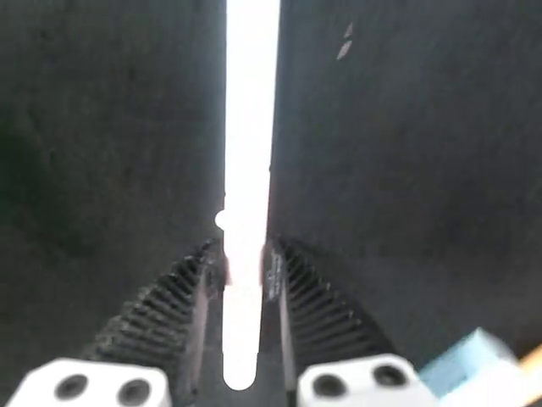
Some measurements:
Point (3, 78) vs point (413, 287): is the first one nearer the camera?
Yes.
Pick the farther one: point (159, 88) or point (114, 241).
point (114, 241)
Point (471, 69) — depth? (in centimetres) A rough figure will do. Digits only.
10
